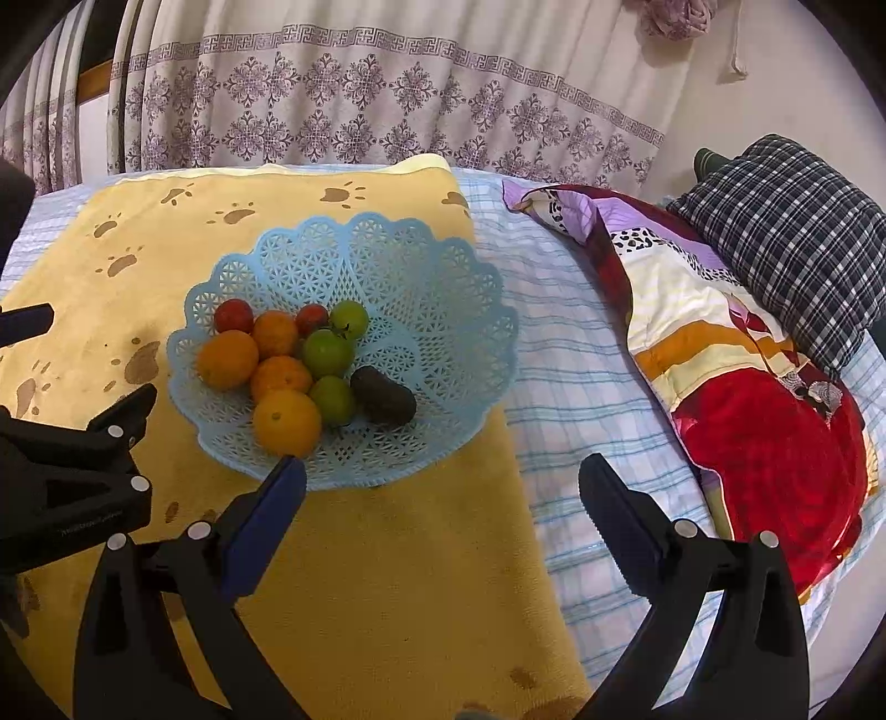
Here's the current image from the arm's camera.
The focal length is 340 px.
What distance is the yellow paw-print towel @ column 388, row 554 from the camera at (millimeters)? That's 143 millimeters.
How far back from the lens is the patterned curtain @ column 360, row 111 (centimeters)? About 61.8 centimeters from the camera.
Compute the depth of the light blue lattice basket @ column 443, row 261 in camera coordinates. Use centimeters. I'd say 24.5 centimeters.
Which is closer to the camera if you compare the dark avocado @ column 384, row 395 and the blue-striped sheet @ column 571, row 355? The dark avocado is nearer the lens.
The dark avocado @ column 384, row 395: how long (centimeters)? Estimated 4.0 centimeters.
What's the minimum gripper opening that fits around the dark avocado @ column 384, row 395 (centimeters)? roughly 2.4 centimeters
